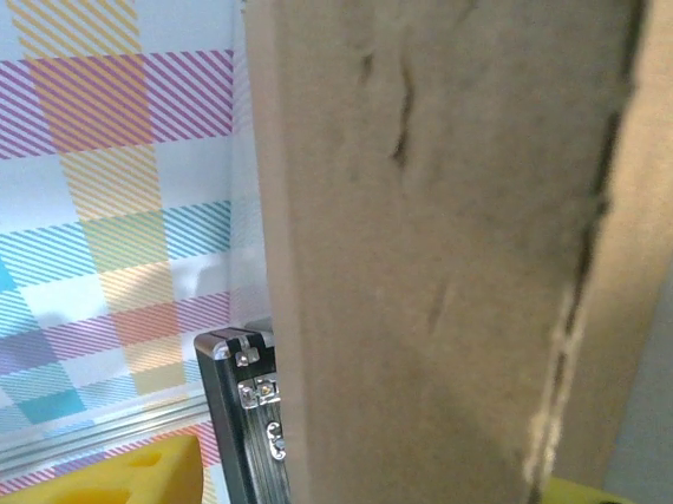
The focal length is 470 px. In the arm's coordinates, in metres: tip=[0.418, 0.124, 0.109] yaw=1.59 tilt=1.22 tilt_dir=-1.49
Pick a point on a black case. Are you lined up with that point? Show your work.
Black case: pixel (236, 357)
Going straight down, the gripper lands at: (620, 358)
Gap right in the image ~ -0.287 m
Gap up in the image ~ -0.197 m
Image right, in the arm's axes = (cos(yaw), sin(yaw)) = (cos(1.59), sin(1.59)) = (-0.019, 1.000)
Image up, in the arm's axes = (-sin(yaw), cos(yaw)) = (-1.000, -0.019)
Move = gap right * image right + gap up * image up = -0.287 * (-0.019, 1.000) + (-0.197) * (-1.000, -0.019) = (0.202, -0.283) m
New position = tip + move = (0.418, 0.124) + (0.202, -0.283) = (0.620, -0.159) m
Distance to move = sqrt(0.202**2 + (-0.283)**2) = 0.348 m
Lined up (within 0.02 m)? 0.348 >= 0.02, so no
